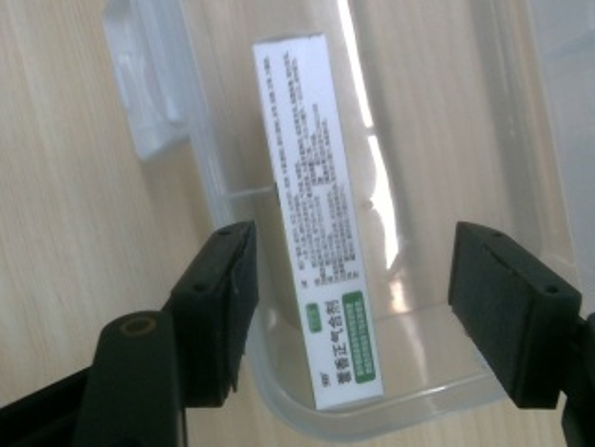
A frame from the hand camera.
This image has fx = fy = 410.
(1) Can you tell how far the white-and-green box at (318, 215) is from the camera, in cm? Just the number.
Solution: 14.9
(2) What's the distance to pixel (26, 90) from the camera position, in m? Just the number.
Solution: 0.236
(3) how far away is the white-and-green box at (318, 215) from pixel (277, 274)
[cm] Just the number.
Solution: 10.9
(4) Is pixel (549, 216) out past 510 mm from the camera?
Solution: no
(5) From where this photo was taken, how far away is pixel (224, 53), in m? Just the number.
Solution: 0.238
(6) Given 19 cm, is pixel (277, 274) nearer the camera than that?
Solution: no
